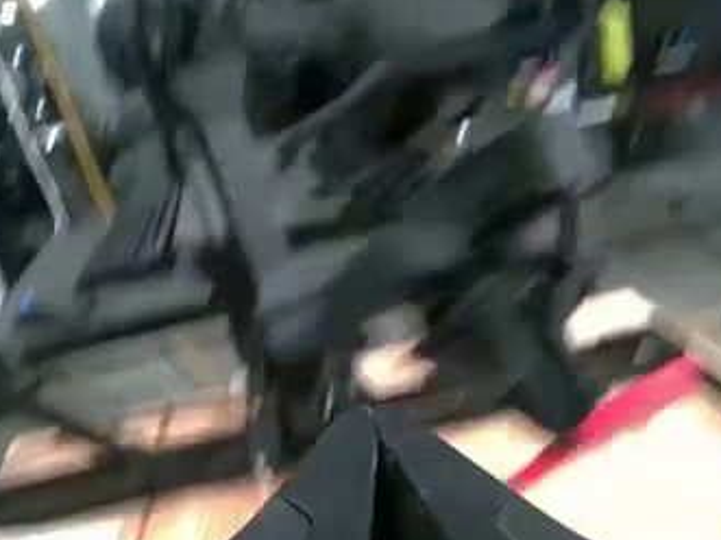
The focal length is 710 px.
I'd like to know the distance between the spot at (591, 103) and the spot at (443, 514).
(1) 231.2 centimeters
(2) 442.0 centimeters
1
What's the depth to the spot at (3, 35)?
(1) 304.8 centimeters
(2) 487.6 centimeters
1
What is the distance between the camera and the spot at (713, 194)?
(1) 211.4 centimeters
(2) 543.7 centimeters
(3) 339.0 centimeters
3
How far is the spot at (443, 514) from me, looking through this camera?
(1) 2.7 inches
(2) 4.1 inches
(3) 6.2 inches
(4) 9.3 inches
1
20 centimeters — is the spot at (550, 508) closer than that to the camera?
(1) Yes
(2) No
2
